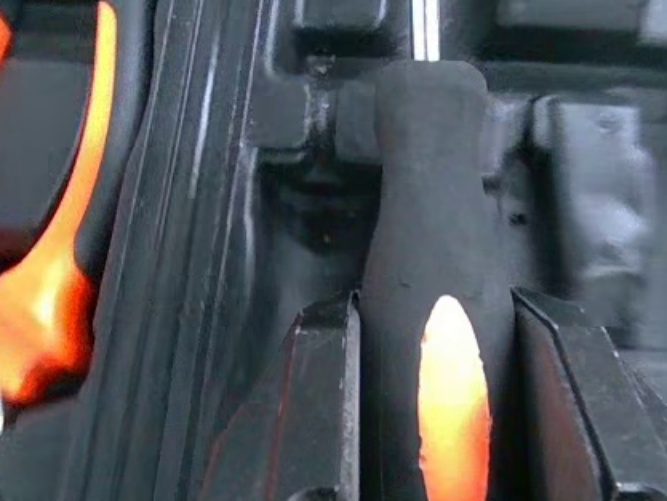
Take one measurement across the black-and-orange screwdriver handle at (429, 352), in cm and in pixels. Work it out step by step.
True size ≈ 1.9 cm
Edges: (363, 354), (512, 351)
Apparent size = √((512 − 363)² + (354 − 351)²) = 149 px
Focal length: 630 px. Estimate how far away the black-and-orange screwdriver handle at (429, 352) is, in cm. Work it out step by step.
Depth = focal length × true size ÷ apparent size = 630 × 1.9 ÷ 149 = 8.0 cm
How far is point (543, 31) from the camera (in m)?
0.132
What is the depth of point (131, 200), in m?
0.112
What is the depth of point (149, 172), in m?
0.114
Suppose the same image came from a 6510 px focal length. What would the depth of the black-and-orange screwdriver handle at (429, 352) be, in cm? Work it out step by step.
Depth = focal length × true size ÷ apparent size = 6510 × 1.9 ÷ 149 = 83.0 cm
